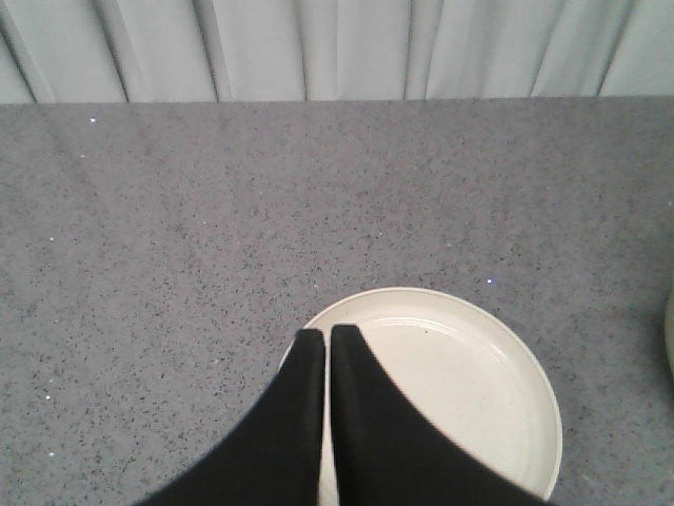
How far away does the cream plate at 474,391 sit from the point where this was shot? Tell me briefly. Roughly 38 cm from the viewpoint.
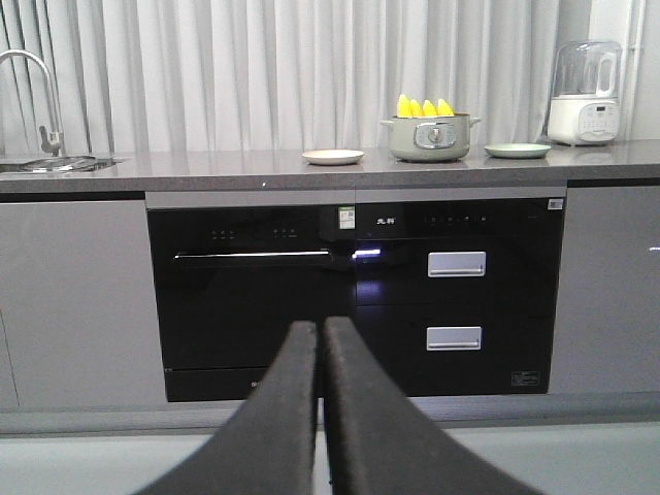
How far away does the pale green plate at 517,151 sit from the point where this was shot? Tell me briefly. Roughly 153 cm from the viewpoint.
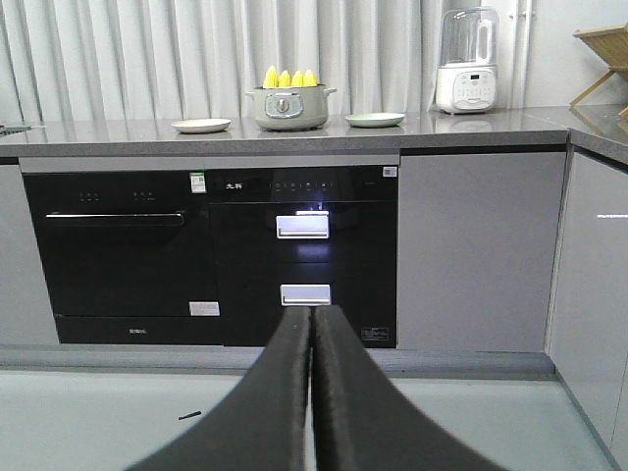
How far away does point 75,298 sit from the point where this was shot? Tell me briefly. Roughly 167 cm from the viewpoint.
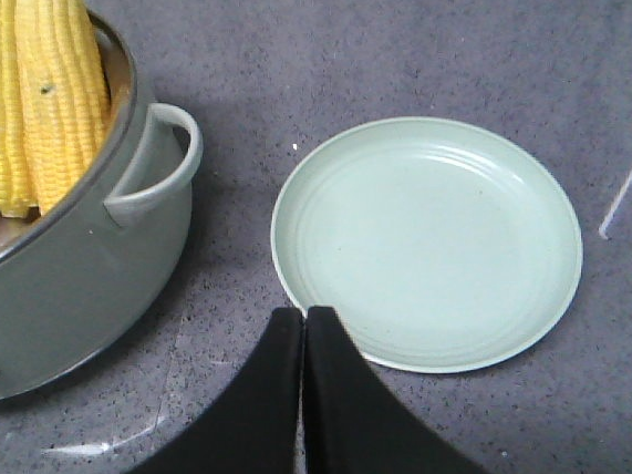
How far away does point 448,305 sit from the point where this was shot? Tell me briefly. Roughly 35 cm from the viewpoint.
